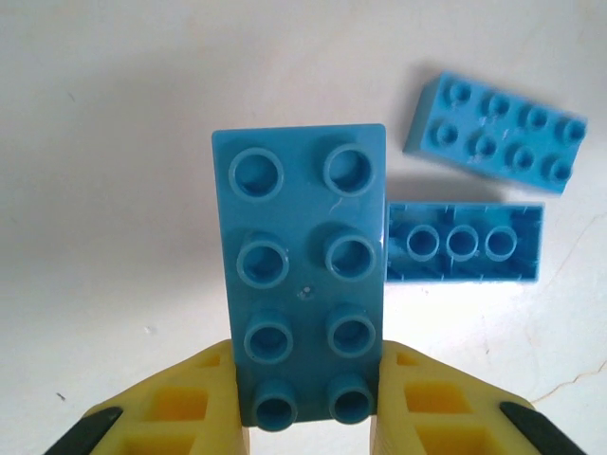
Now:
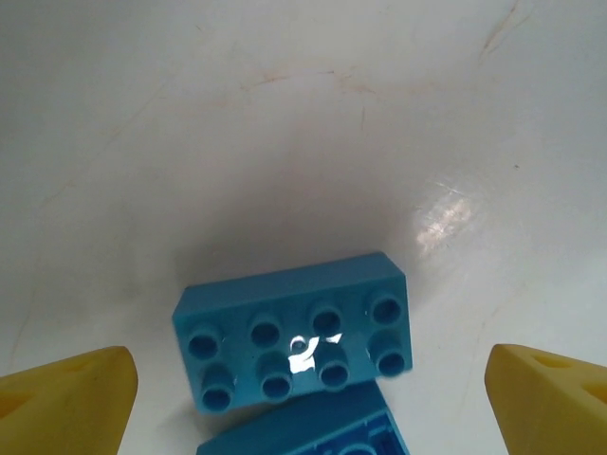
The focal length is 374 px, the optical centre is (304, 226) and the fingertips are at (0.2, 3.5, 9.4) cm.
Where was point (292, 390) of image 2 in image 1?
[492, 157]
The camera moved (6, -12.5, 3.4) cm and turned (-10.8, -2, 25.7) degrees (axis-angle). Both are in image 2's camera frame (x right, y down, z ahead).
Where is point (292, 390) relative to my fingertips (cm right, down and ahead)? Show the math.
In image 1: (492, 157)
Lens distortion: small
Without the rotation = (492, 157) rotated by (10.8, 2, -25.7) degrees = (454, -6)
Disparity in y = -6 - 390 = -396 px
Pixels from centre = -6 - 226 = -232 px
Depth = (focal length * move down - pixels from centre * move ahead) / disparity = (374 * (-12.5) - (-232) * 3.4) / (-396) = (-4675 - (-788.8)) / (-396) = -3886.2 / (-396) = 9.8 cm
Right of the camera = (x - centre x) * depth / focal length = (292 - 304) * 9.8 / 374 = -0.3 cm
Down from the camera = (y - centre y) * depth / focal length = (390 - 226) * 9.8 / 374 = 4.3 cm
From the fingertips = (right, down, depth) - fingertips = (-0.3, 4.3, 9.8) - (0.2, 3.5, 9.4) = (-0.5, 0.8, 0.4) cm
Would the fingertips close on that exact spot? yes
